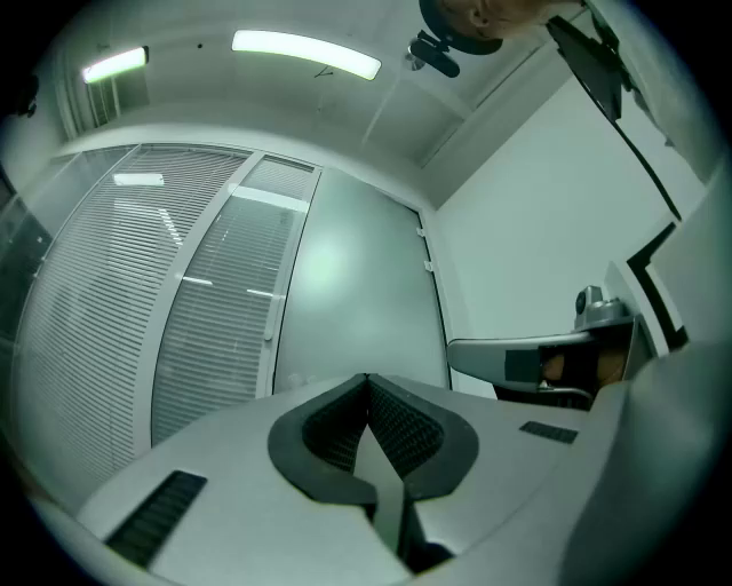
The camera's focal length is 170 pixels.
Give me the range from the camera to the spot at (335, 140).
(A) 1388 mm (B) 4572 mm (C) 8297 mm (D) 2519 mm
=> A
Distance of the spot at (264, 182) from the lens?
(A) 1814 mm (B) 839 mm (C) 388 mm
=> B
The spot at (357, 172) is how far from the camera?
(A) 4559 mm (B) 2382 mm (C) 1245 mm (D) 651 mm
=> C
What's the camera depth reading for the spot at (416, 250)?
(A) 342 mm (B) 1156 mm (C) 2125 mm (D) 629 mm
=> B
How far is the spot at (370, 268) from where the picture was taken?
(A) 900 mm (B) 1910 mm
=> A
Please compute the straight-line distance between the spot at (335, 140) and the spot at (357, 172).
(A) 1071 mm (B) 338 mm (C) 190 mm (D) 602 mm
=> D
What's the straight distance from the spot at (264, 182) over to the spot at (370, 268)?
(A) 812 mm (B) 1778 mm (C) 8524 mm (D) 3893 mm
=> A
